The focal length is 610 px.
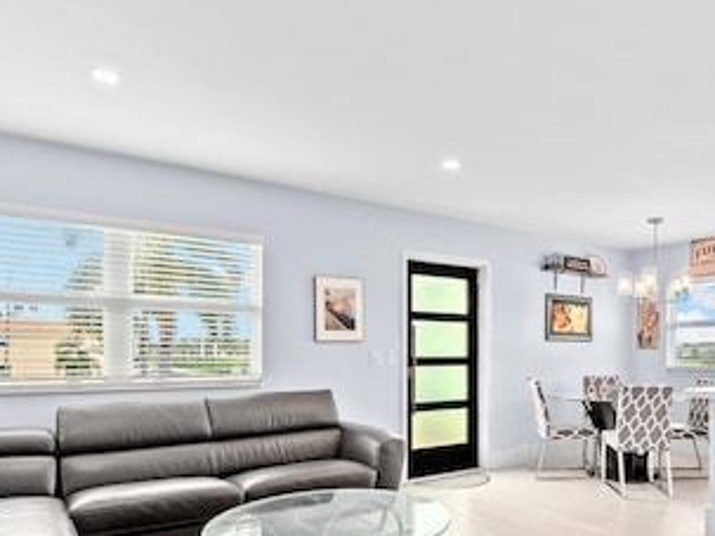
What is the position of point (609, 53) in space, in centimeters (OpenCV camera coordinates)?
(110, -92, 259)

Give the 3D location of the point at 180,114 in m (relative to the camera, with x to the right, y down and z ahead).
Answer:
(-0.89, -0.79, 3.66)

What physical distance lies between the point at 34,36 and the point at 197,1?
0.80m

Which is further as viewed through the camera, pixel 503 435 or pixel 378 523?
pixel 503 435

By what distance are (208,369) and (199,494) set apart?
130 centimetres

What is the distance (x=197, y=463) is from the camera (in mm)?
3889

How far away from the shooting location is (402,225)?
555 centimetres

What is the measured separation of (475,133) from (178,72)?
158 centimetres

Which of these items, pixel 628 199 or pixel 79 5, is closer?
pixel 79 5

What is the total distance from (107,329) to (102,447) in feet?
2.62

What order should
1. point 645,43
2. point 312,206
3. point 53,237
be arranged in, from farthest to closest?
point 312,206 → point 53,237 → point 645,43

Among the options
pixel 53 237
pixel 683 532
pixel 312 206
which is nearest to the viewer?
pixel 683 532

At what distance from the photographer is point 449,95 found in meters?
3.16

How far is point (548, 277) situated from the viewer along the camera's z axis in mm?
6508

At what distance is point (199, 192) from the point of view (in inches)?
184

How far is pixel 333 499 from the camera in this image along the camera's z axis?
10.4 feet

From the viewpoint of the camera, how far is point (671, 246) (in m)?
6.71

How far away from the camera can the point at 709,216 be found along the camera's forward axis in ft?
17.3

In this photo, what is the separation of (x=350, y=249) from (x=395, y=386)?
125 centimetres

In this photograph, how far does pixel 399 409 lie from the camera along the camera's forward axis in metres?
5.33

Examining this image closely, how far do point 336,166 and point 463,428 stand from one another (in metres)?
2.98

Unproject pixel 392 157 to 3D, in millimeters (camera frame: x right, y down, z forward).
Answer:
(278, -709, 4163)

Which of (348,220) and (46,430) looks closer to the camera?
(46,430)
